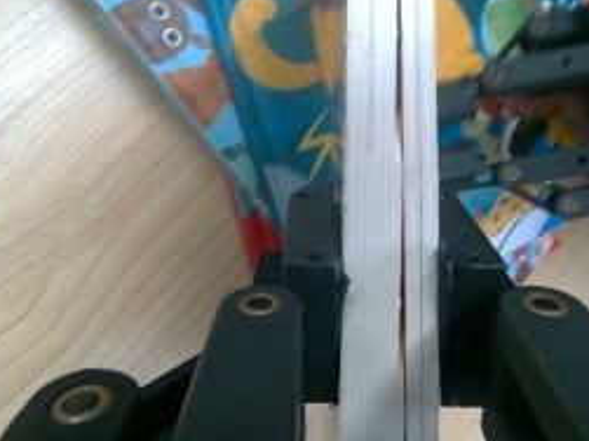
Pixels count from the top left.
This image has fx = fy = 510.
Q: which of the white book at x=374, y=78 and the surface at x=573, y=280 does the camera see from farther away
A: surface at x=573, y=280
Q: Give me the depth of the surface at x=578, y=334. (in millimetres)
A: 64
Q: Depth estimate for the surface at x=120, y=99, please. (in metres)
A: 0.194
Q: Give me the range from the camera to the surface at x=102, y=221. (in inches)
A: 7.6
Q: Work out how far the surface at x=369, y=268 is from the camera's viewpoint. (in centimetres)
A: 8.5
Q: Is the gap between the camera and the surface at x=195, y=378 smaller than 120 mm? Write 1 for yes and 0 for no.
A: 1
